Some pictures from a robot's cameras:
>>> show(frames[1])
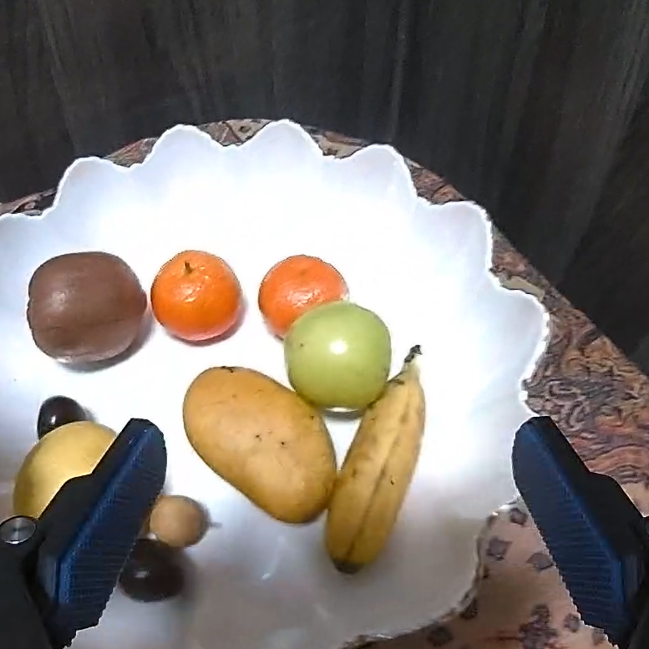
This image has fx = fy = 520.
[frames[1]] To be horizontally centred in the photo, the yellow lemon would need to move right.
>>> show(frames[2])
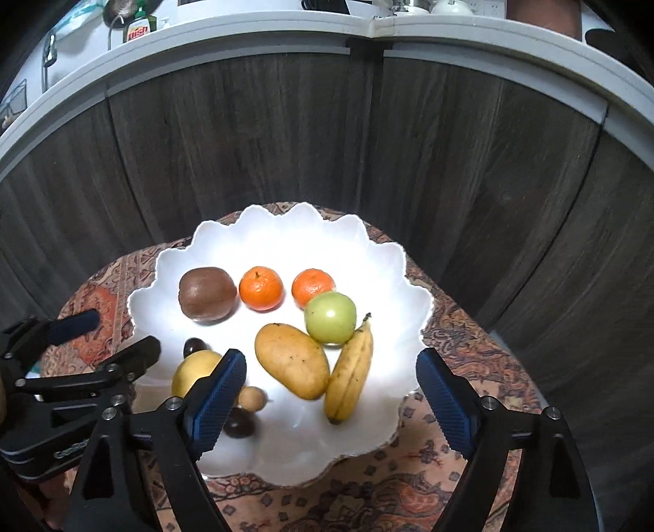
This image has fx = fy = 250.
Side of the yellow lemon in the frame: left.
